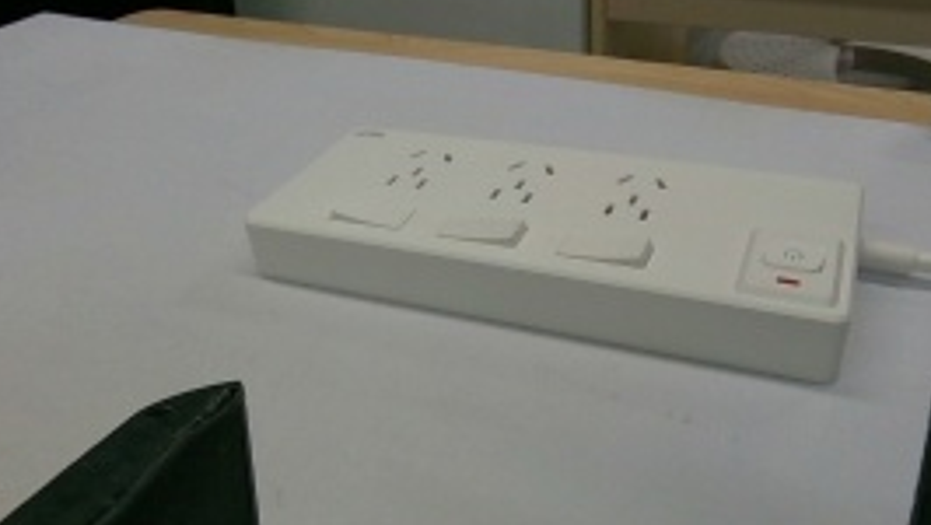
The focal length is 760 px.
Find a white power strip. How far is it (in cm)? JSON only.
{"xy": [684, 260], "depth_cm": 24.3}
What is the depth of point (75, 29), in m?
0.585
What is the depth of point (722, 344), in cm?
23.5
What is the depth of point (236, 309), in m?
0.280
